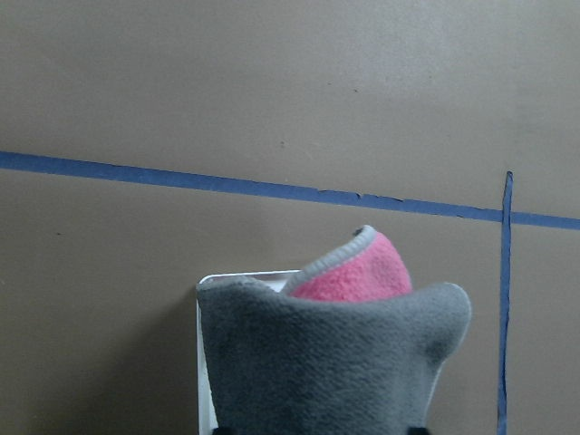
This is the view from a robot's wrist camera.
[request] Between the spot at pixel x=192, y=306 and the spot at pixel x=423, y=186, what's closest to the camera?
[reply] the spot at pixel x=192, y=306
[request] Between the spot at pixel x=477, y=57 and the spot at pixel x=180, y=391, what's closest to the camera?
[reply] the spot at pixel x=180, y=391
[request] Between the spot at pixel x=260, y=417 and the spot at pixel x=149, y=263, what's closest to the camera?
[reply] the spot at pixel x=260, y=417
